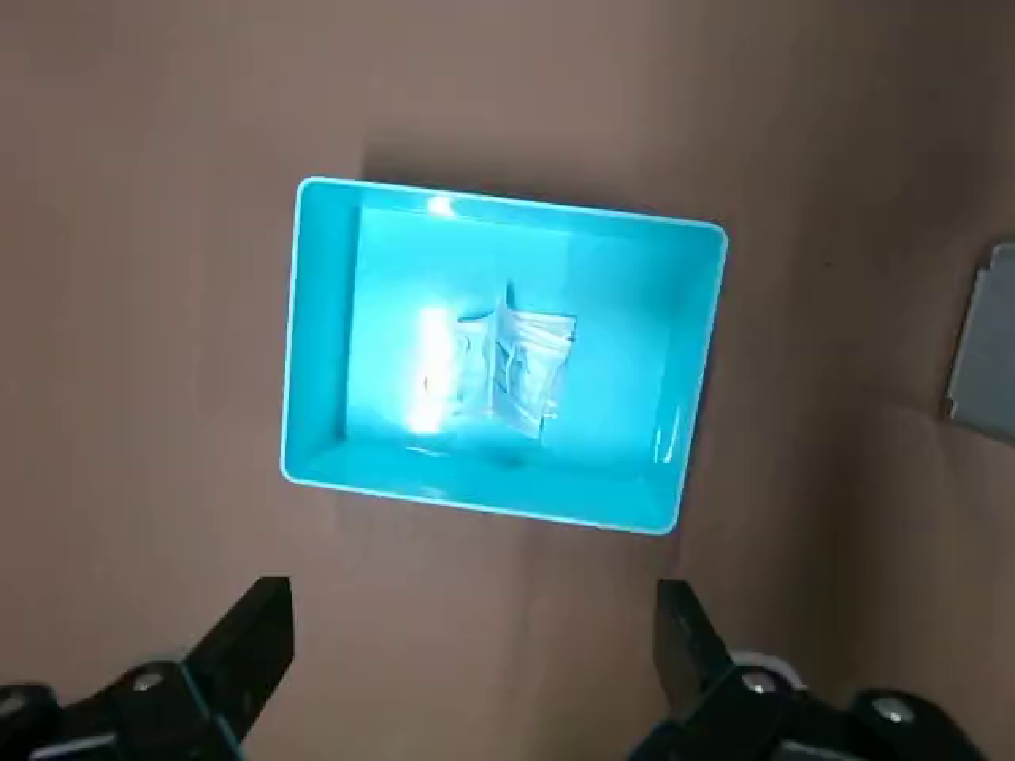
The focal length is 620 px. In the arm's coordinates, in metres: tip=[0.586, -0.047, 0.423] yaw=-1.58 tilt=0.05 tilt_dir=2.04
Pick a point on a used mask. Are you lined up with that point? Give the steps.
Used mask: at (514, 367)
Going straight down, the gripper lands at: (530, 376)
Gap right in the picture ≈ -0.014 m
Gap up in the picture ≈ 0.009 m
Picture right, in the arm's axes = (cos(yaw), sin(yaw)) = (cos(-1.58), sin(-1.58)) = (-0.009, -1.000)
Picture up, in the arm's axes = (-sin(yaw), cos(yaw)) = (1.000, -0.009)
Move = gap right × picture right + gap up × picture up = -0.014 × (-0.009, -1.000) + 0.009 × (1.000, -0.009) = (0.009, 0.014) m
Target = tip + move = (0.586, -0.047) + (0.009, 0.014) = (0.595, -0.033) m
Length of the move = √(0.009² + 0.014²) = 0.017 m
Lined up (within 0.02 m)? 0.017 < 0.02, so yes
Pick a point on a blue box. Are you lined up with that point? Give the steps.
Blue box: at (684, 381)
Going straight down, the gripper lands at: (530, 376)
Gap right in the picture ≈ 0.128 m
Gap up in the picture ≈ 0.004 m
Picture right, in the arm's axes = (cos(yaw), sin(yaw)) = (cos(-1.58), sin(-1.58)) = (-0.009, -1.000)
Picture up, in the arm's axes = (-sin(yaw), cos(yaw)) = (1.000, -0.009)
Move = gap right × picture right + gap up × picture up = 0.128 × (-0.009, -1.000) + 0.004 × (1.000, -0.009) = (0.003, -0.128) m
Target = tip + move = (0.586, -0.047) + (0.003, -0.128) = (0.589, -0.175) m
Length of the move = √(0.003² + (-0.128)²) = 0.128 m
Lined up (within 0.02 m)? 0.128 ≥ 0.02, so no
